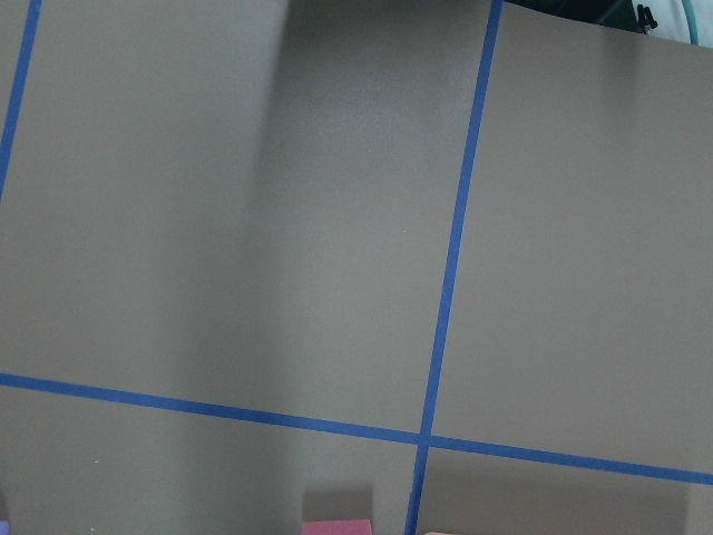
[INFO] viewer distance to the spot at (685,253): 481mm
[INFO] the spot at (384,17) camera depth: 471mm
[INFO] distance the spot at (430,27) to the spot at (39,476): 524mm
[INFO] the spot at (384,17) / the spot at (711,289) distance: 396mm
